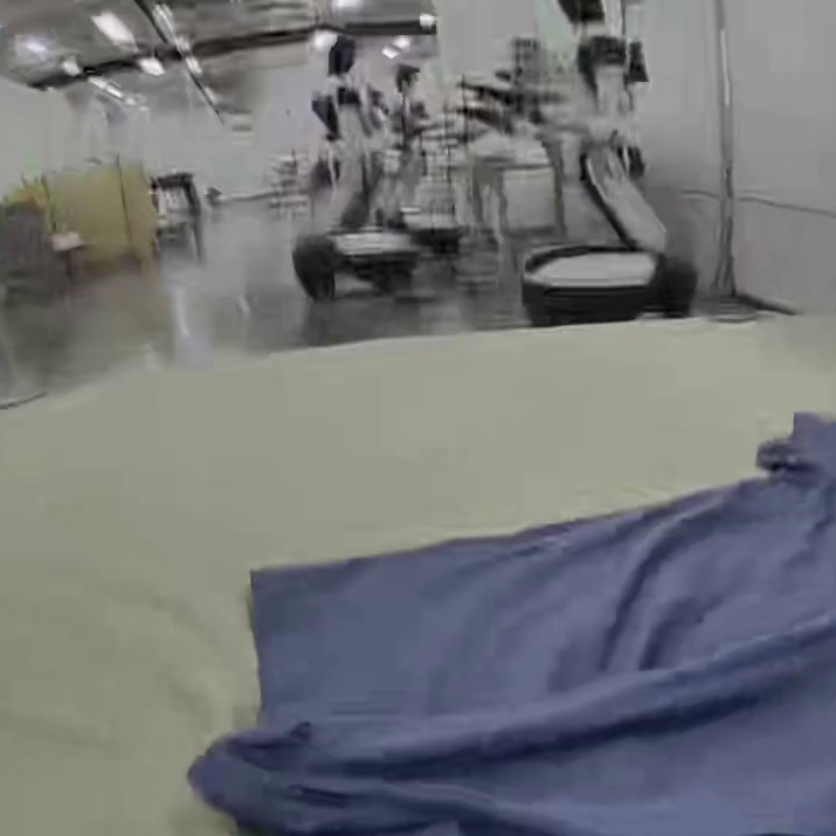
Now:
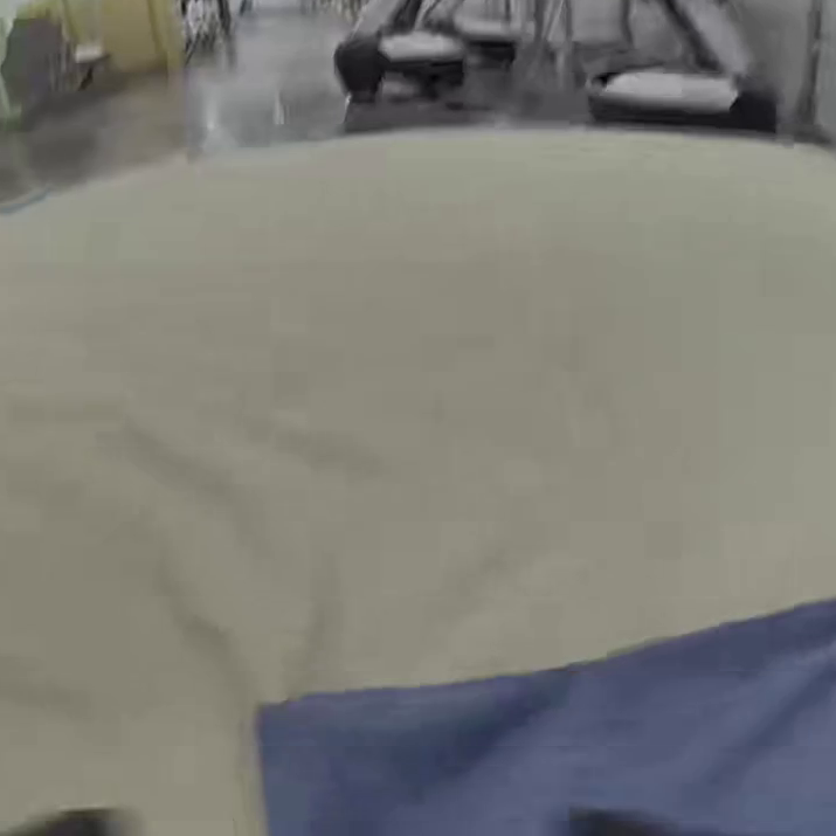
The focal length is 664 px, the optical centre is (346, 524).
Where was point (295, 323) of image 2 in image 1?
[233, 513]
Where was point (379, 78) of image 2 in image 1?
[333, 276]
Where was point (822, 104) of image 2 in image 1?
[738, 265]
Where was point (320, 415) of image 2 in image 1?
[245, 574]
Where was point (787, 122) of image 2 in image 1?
[705, 290]
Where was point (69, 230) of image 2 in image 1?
[63, 432]
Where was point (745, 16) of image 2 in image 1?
[657, 192]
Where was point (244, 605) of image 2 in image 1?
[191, 683]
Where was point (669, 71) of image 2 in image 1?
[593, 253]
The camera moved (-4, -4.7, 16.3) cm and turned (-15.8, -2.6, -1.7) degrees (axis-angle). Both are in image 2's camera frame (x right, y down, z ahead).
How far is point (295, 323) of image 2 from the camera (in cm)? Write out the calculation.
Match in image 1: (233, 513)
Lens distortion: small
With the camera's turn undone = (233, 513) rotated by (15.8, 2.6, 1.7) degrees = (263, 322)
Shift in x = 263 − 295 = -32 px
Pixels from centre = 263 − 346 = -83 px
Depth = (focal length × move right − pixels from centre × move ahead) ÷ shift = (664 × (-4) − (-83) × 16.3) ÷ (-32) = (-2656 − (-1352.9)) ÷ (-32) = -1303.1 ÷ (-32) = 40.7 cm
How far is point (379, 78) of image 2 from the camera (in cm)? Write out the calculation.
Match in image 1: (333, 276)
Lens distortion: too large to triangulate
Depth ≈ 296.0 cm
